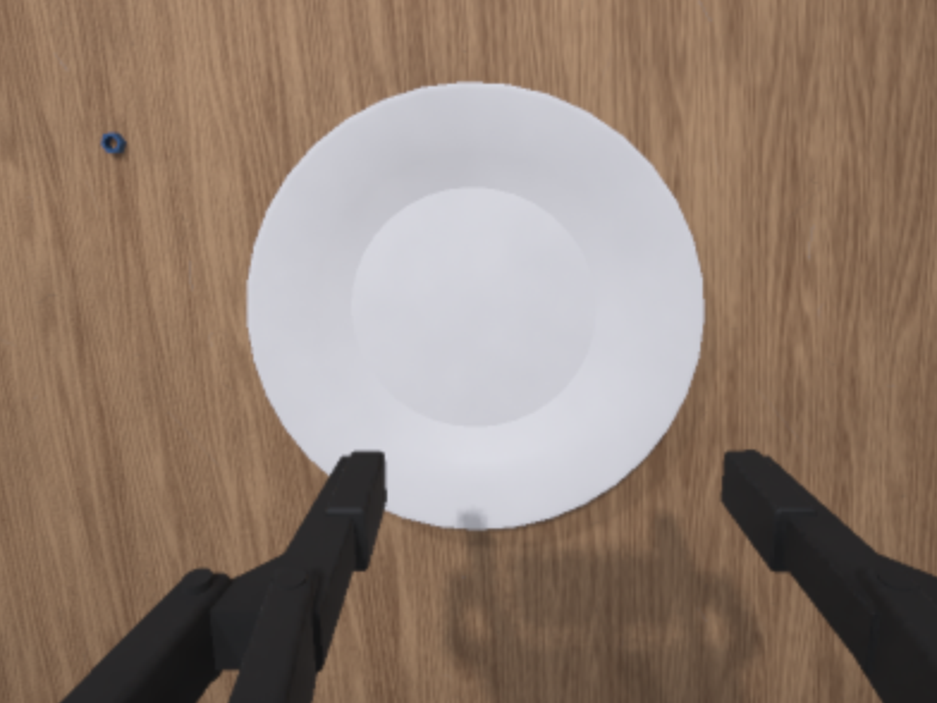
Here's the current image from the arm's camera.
Does the direction the gripper faces take it within 3 cm of the plate at pixel x=476, y=302?
1. No 2. Yes
-> 2
Is the nut at pixel x=108, y=147 within a radius of 10 cm around the gripper fingertips?
1. Yes 2. No
-> 2
In which direction and by how much should the end effector translate sideways to align with the surface at x=605, y=613?
1. left by 5.5 cm 2. right by 5.5 cm
-> 2
What's the remaining forward stroke to the plate at pixel x=476, y=302?
1. 8.3 cm 2. 16.8 cm 3. 34.2 cm 4. 69.3 cm
-> 2
Give the along-axis distance from the fingertip plane to the surface at x=605, y=613.
1. 16.6 cm 2. 9.9 cm
-> 1
Which vertical adjustment, up or down in the camera picture, aims the jaws straight at the surface at x=605, y=613?
1. down 2. up
-> 1
